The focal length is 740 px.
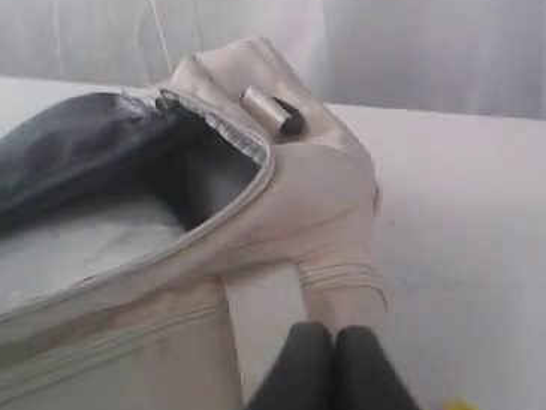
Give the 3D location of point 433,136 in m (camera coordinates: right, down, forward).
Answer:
(0.167, -0.071, 0.757)

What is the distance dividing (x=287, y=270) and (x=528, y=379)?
21.3 centimetres

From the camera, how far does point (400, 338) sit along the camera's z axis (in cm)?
54.1

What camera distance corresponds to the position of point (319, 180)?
411mm

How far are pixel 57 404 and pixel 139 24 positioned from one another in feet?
2.158

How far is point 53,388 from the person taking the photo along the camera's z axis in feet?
1.210

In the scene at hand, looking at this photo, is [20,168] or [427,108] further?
[427,108]

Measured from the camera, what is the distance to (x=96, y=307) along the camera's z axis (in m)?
0.365

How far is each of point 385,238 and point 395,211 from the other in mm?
40

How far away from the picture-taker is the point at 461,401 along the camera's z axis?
19.23 inches

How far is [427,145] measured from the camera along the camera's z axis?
745mm

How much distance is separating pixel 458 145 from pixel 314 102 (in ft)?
0.932

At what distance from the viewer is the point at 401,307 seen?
0.565 metres

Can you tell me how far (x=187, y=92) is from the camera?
1.620ft

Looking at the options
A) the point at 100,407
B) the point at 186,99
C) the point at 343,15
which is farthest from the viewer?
the point at 343,15

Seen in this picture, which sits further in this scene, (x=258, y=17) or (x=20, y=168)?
(x=258, y=17)

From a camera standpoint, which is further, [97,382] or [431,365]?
[431,365]

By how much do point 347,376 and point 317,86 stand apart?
0.806 meters

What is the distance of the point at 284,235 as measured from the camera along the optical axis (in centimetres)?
40.8

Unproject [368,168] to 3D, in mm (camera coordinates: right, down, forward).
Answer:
(59, -23, 449)

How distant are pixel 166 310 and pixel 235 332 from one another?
3.8 centimetres

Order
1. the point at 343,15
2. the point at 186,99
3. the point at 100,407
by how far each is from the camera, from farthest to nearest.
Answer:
the point at 343,15 → the point at 186,99 → the point at 100,407

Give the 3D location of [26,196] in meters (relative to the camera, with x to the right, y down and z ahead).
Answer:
(-0.174, -0.006, 0.543)
